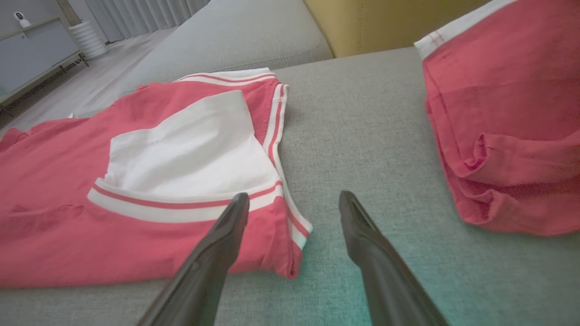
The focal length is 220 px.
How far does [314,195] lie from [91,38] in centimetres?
371.2

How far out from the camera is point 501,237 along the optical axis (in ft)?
0.386

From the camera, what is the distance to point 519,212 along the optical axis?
10.8cm

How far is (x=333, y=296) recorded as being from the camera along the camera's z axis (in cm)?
11.5

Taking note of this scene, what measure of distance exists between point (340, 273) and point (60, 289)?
0.184 metres

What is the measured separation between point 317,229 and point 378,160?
0.072 meters

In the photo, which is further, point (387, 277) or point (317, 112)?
point (317, 112)

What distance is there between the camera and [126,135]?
188 mm

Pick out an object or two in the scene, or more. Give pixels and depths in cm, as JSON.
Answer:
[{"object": "yellow backrest", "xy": [390, 22], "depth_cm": 40.1}]

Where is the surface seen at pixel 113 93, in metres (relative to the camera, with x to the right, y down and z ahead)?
(-1.276, -0.634, 1.564)

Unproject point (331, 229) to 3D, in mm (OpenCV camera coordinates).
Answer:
(25, 30, 136)

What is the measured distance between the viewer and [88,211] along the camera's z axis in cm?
16.4

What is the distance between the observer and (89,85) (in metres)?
1.824

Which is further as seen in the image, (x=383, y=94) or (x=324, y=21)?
(x=324, y=21)

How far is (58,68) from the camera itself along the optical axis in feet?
6.740

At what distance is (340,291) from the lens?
11.6 centimetres

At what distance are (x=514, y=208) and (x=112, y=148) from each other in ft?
0.907
